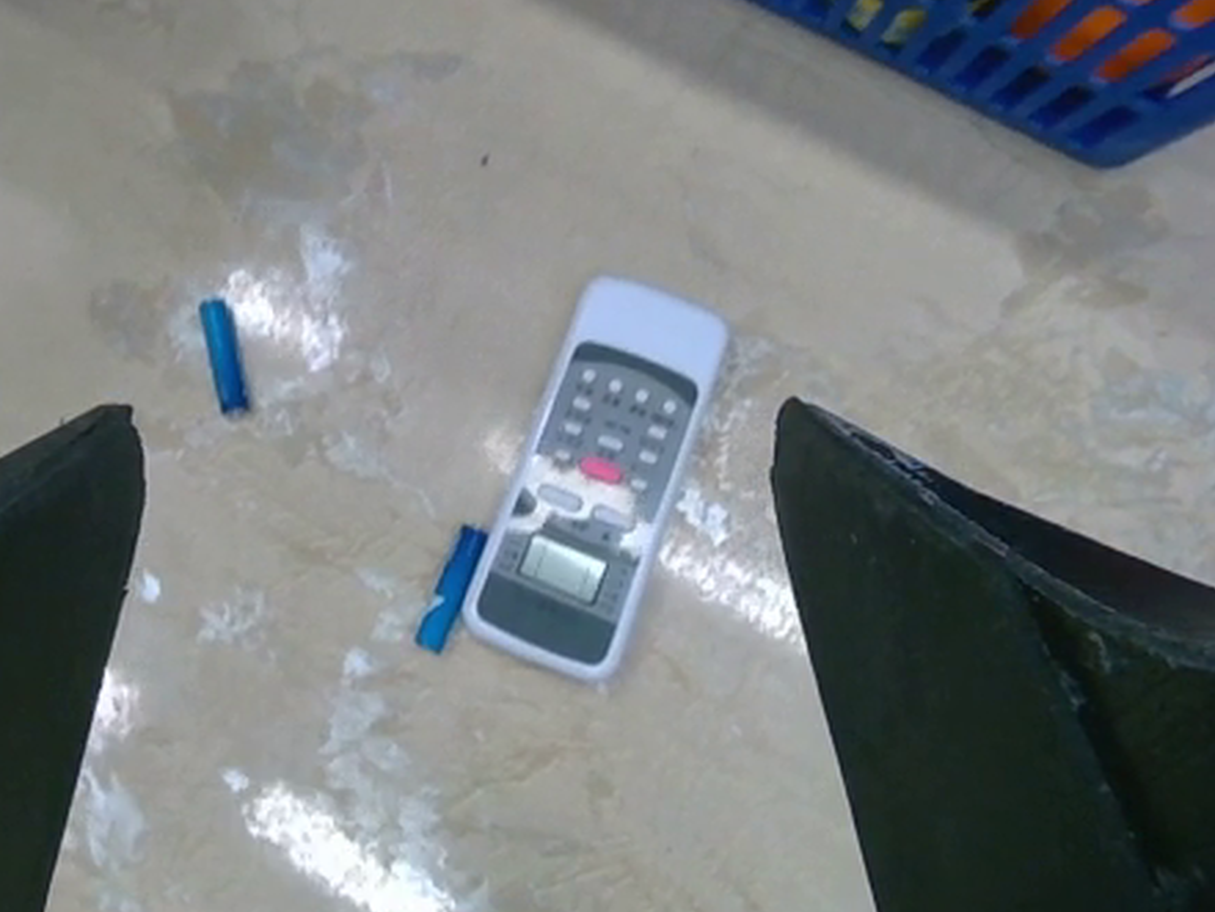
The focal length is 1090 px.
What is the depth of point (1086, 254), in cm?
39.5
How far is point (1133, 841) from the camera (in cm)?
6.9
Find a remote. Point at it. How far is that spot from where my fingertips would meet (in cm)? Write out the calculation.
Where the fingertips would meet: at (455, 428), depth ≈ 14.9 cm
Remote: at (582, 527), depth ≈ 35.8 cm
Ahead = object depth - fingertip depth = 35.8 - 14.9 = 20.9 cm
Right of the fingertips ≈ 4.0 cm
Down from the fingertips ≈ 5.8 cm
Straight-line distance = √(ahead² + right² + down²) = √(20.9² + 4.0² + 5.8²) = 22.1 cm
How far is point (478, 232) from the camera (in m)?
0.407
